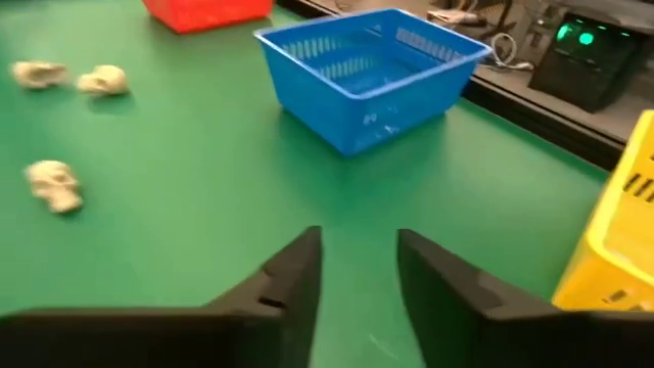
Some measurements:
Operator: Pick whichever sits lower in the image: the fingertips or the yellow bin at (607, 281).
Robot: the yellow bin at (607, 281)
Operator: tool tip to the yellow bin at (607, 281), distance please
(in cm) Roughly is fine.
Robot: 10
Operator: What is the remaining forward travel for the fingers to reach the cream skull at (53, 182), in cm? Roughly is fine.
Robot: 7
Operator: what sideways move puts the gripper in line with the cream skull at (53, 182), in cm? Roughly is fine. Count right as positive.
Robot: -16
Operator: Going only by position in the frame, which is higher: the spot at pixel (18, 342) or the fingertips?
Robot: the fingertips
